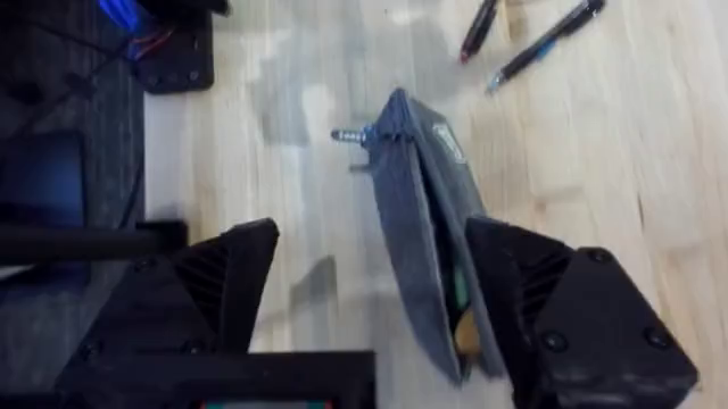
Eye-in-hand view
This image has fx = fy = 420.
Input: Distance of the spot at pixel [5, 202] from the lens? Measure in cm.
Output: 135.1 centimeters
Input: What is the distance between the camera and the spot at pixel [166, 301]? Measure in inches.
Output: 4.8 inches
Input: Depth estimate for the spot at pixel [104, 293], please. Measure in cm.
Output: 130.1 centimeters
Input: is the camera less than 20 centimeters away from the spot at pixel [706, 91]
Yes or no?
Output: No
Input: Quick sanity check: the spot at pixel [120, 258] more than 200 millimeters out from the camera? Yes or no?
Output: Yes
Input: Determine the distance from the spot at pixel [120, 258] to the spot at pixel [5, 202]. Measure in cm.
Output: 143.4 centimeters
